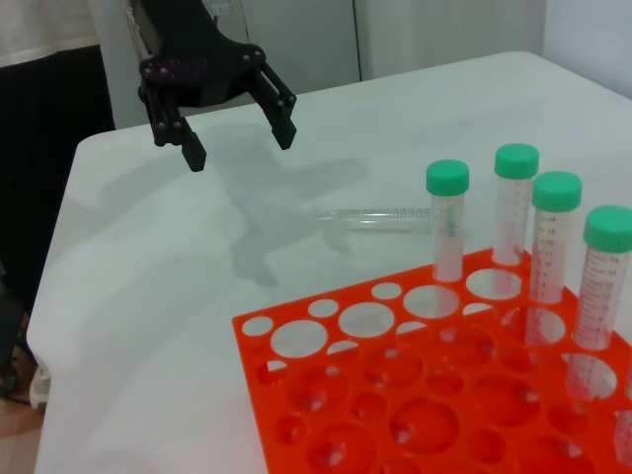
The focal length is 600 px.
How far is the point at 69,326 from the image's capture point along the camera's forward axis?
0.431 m

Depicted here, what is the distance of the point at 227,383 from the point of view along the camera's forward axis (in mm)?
369

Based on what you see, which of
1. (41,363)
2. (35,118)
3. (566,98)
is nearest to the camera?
(41,363)

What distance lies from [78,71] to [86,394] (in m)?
0.951

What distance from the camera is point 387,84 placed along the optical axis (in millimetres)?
793

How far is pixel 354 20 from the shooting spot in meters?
1.727

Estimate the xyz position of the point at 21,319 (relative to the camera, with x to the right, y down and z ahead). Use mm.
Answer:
(-766, 205, 1536)

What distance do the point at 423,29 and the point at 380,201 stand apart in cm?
87.2

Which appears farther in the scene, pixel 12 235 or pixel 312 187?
pixel 12 235

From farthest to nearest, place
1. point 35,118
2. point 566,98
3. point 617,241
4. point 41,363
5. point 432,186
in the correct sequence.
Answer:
point 35,118, point 566,98, point 41,363, point 432,186, point 617,241

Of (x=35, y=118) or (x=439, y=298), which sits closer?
(x=439, y=298)

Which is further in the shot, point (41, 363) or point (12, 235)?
point (12, 235)

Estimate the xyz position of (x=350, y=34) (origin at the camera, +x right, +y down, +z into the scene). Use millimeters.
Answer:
(80, -598, 1754)

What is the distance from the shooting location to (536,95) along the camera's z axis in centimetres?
70.6

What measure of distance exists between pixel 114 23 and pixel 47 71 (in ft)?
1.700

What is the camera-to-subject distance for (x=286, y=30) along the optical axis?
1.743 m

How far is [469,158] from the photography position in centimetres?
59.1

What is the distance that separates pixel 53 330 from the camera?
16.88 inches

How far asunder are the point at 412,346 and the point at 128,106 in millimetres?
1557

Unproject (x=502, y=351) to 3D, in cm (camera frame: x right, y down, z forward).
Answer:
(8.5, 5.3, 28.5)

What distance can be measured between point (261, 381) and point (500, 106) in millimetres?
518

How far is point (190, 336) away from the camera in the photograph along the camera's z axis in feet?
1.342
